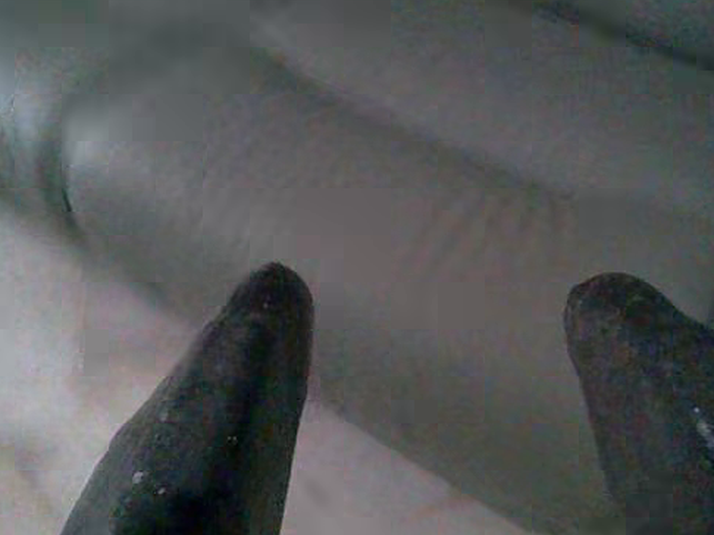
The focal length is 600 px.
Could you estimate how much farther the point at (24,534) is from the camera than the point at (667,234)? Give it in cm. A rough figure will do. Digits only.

25

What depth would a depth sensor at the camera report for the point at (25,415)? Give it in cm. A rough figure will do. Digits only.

86

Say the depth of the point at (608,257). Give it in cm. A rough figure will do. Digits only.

49

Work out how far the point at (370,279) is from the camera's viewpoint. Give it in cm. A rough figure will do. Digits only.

48

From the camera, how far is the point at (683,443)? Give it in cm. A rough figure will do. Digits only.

6

